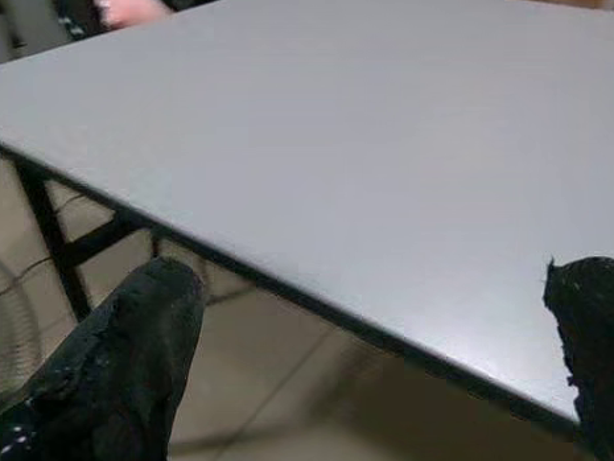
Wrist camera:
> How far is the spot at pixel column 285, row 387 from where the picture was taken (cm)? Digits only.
101.3
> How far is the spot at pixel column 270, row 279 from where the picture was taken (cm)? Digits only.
28.9
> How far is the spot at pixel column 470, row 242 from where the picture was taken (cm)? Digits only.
29.6
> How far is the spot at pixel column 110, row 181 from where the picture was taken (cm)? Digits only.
37.8
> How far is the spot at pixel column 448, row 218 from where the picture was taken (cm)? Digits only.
31.5
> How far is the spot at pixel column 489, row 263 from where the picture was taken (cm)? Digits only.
28.1
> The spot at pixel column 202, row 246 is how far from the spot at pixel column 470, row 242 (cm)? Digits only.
15.4
